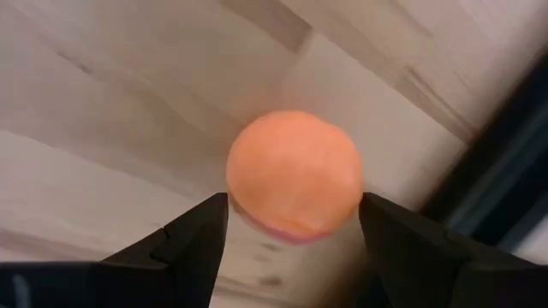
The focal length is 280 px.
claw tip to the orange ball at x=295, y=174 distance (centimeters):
3.1
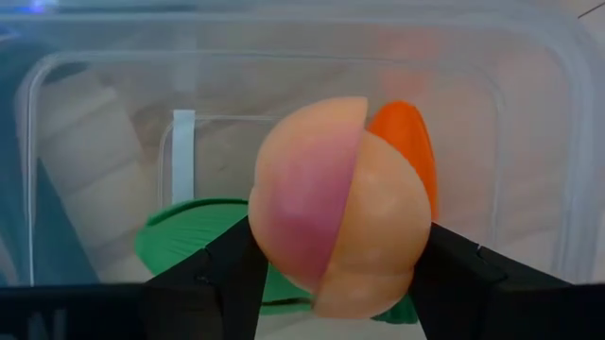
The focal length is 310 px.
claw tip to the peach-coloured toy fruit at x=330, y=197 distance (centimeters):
3.8
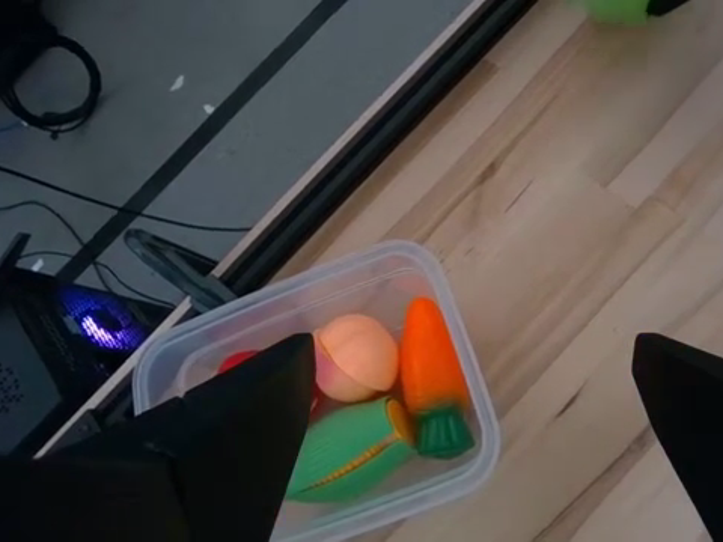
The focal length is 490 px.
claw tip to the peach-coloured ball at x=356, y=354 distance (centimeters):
17.3
